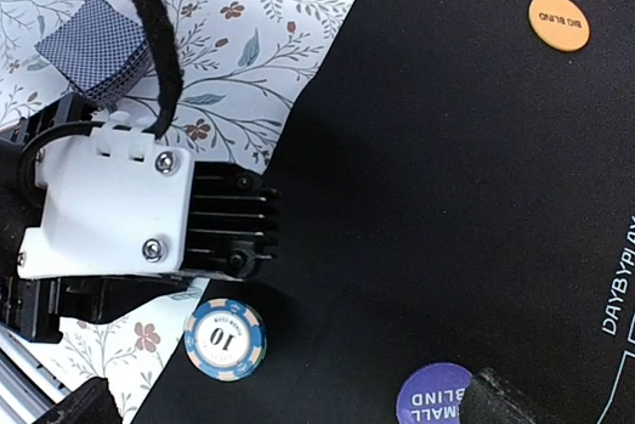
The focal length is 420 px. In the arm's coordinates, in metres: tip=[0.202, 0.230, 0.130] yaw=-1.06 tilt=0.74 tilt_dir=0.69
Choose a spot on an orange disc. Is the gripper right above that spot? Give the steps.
Orange disc: pixel (559, 22)
Where the gripper would land: (327, 353)
Offset right in the image ≈ 0.177 m
Offset up in the image ≈ 0.200 m
Image right, in the arm's axes = (cos(yaw), sin(yaw)) = (cos(-1.06), sin(-1.06)) = (0.489, -0.872)
Image up, in the arm's axes = (-sin(yaw), cos(yaw)) = (0.872, 0.489)
Move = offset right · image right + offset up · image up = 0.177 · (0.489, -0.872) + 0.200 · (0.872, 0.489) = (0.261, -0.057) m
New position = tip + move = (0.202, 0.230) + (0.261, -0.057) = (0.463, 0.173) m
Distance to move = √(0.261² + (-0.057)²) = 0.267 m
Lined up (within 0.02 m)? 0.267 ≥ 0.02, so no
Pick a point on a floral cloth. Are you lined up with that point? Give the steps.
Floral cloth: pixel (256, 32)
Where the gripper would land: (327, 353)
Offset right in the image ≈ -0.039 m
Offset up in the image ≈ 0.205 m
Image right, in the arm's axes = (cos(yaw), sin(yaw)) = (cos(-1.06), sin(-1.06)) = (0.489, -0.872)
Image up, in the arm's axes = (-sin(yaw), cos(yaw)) = (0.872, 0.489)
Move = offset right · image right + offset up · image up = -0.039 · (0.489, -0.872) + 0.205 · (0.872, 0.489) = (0.160, 0.134) m
New position = tip + move = (0.202, 0.230) + (0.160, 0.134) = (0.362, 0.364) m
Distance to move = √(0.160² + 0.134²) = 0.209 m
Lined up (within 0.02 m)? 0.209 ≥ 0.02, so no
